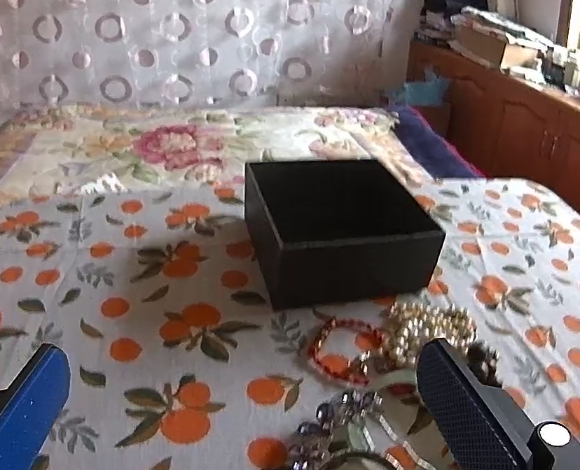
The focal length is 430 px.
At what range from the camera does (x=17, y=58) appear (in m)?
1.694

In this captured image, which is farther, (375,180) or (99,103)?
(99,103)

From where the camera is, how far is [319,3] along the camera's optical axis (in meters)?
1.946

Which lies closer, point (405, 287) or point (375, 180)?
point (405, 287)

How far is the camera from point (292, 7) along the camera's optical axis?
6.364ft

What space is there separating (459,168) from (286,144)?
0.521 metres

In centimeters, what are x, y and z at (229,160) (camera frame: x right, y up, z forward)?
(-15.8, 19.7, 112.1)

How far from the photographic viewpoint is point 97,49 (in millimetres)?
1804

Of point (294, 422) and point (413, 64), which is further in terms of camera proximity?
point (413, 64)

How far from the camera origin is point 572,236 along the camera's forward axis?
0.428m

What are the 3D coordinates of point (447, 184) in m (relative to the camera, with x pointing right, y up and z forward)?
(0.191, 0.059, 0.494)

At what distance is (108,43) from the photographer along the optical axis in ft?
5.920

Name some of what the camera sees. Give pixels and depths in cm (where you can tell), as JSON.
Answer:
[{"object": "open black box", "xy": [342, 231]}, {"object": "jeweled hair comb", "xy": [324, 414], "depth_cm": 23.3}]

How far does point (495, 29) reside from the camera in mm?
1559

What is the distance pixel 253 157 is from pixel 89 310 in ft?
3.012

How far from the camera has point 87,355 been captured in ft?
0.816

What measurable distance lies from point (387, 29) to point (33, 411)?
240.0 centimetres

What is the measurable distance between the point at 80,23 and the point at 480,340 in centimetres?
211.3
